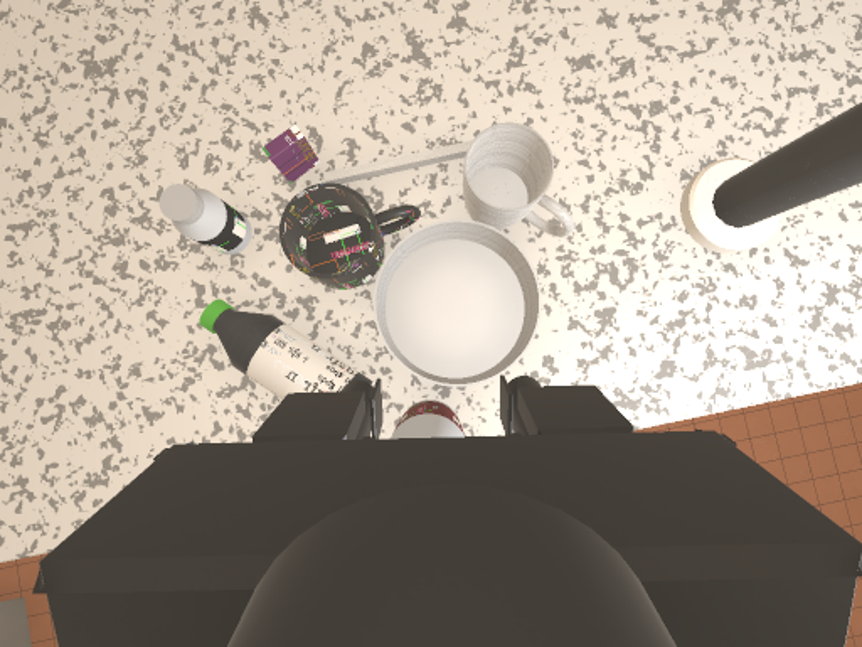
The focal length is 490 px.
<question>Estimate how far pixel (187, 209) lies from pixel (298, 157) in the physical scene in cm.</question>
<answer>Approx. 11.7 centimetres.</answer>
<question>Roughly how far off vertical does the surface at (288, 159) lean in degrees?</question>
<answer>Approx. 1 deg.</answer>
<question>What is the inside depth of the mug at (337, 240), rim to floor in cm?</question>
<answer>Approx. 6.8 centimetres.</answer>
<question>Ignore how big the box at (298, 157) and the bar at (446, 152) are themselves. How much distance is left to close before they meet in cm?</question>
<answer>Approx. 1.7 centimetres.</answer>
